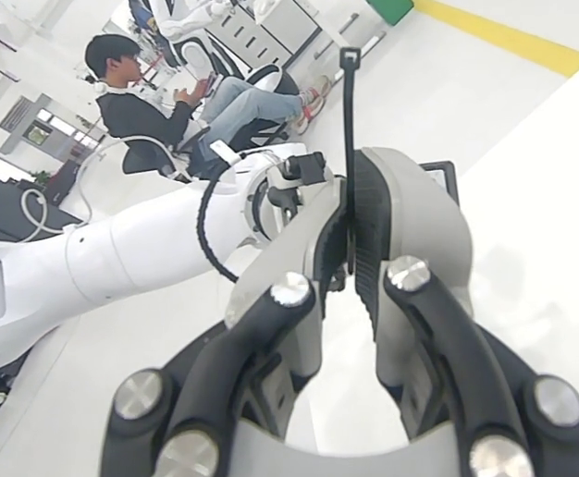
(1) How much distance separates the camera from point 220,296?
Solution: About 240.8 cm.
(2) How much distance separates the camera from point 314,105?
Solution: About 258.4 cm.
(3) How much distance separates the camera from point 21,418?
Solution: About 382.8 cm.
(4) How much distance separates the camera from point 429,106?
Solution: About 169.5 cm.
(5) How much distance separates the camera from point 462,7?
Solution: About 186.4 cm.
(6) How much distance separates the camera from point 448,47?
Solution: About 180.2 cm.
